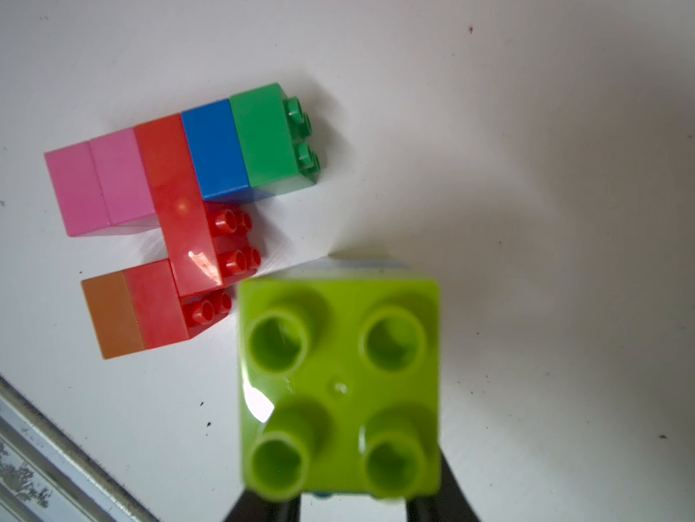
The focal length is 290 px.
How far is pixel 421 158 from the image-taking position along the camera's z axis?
5.24 inches

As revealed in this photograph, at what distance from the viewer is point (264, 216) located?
0.139 m

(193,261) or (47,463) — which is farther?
(47,463)

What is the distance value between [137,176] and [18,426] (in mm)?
155

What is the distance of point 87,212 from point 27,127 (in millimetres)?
68

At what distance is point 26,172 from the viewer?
0.143m

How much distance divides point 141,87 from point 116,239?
0.225 ft

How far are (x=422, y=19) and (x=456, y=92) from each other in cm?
3.3

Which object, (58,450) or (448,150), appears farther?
(58,450)

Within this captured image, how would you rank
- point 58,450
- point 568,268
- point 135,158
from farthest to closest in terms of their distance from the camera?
point 58,450 > point 568,268 > point 135,158

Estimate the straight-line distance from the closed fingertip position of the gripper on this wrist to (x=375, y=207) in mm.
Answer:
84

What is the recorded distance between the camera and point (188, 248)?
0.117 meters

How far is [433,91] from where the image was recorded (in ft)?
0.426

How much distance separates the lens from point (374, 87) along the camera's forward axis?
13.1cm

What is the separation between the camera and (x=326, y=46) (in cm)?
13.0

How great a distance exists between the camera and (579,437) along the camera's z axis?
5.62 inches

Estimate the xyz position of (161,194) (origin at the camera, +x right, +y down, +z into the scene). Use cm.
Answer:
(-7.3, -2.4, 11.5)

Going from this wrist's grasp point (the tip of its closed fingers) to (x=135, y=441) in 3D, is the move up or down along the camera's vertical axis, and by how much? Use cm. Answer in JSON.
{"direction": "down", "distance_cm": 3.8}

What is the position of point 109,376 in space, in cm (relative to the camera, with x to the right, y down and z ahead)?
(-12.2, 5.5, 15.3)

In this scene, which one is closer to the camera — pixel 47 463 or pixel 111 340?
pixel 111 340

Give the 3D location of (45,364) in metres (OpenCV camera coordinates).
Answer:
(-0.156, 0.050, 0.154)

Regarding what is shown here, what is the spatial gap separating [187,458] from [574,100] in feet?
0.811

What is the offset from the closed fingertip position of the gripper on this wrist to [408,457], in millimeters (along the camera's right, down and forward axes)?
(8, -19, -47)

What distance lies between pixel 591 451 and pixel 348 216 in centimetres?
16.0

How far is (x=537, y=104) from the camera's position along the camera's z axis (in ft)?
0.423

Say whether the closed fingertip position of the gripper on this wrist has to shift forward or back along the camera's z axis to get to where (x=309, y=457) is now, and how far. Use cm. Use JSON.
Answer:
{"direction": "back", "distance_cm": 4.8}

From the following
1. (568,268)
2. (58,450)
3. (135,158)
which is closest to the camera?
(135,158)
